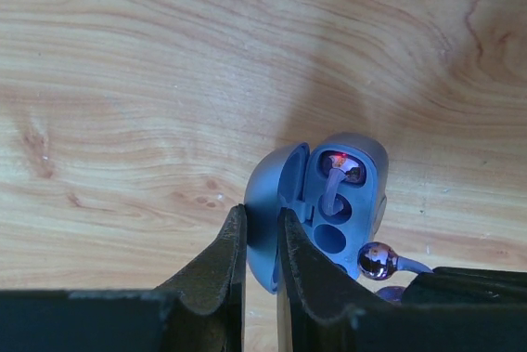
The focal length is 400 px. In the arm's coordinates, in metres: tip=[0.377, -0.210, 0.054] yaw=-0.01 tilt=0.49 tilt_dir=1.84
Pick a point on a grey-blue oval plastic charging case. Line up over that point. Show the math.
Grey-blue oval plastic charging case: pixel (352, 187)
Going straight down, the gripper lands at: (277, 171)
Offset right in the picture ≈ 0.031 m
Offset up in the picture ≈ 0.014 m, ignoring height (the point only appears below the landing spot because of the viewpoint)
Picture right, in the arm's axes = (cos(yaw), sin(yaw)) = (cos(-0.01), sin(-0.01)) = (1.000, -0.010)
Picture up, in the arm's axes = (-sin(yaw), cos(yaw)) = (0.010, 1.000)
Move = offset right × picture right + offset up × picture up = 0.031 × (1.000, -0.010) + 0.014 × (0.010, 1.000) = (0.031, 0.014) m
Target = tip + move = (0.377, -0.210) + (0.031, 0.014) = (0.408, -0.196) m
Length of the move = √(0.031² + 0.014²) = 0.034 m
Already lined up (within 0.02 m)? 0.034 ≥ 0.02, so no
